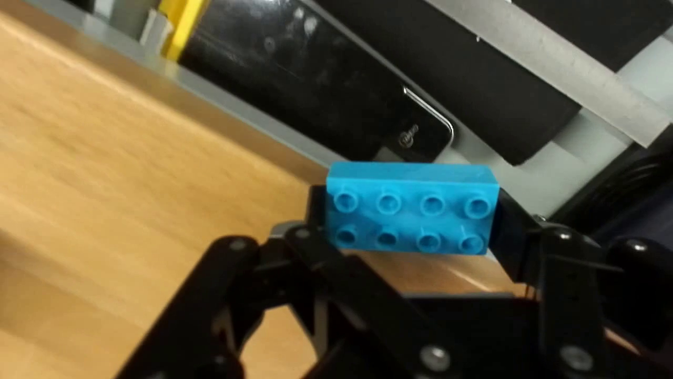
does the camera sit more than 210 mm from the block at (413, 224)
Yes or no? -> No
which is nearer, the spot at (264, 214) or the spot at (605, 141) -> The spot at (264, 214)
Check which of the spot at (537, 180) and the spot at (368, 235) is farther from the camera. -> The spot at (537, 180)
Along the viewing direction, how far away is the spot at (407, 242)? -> 157 mm
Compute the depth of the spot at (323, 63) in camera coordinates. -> 314 mm
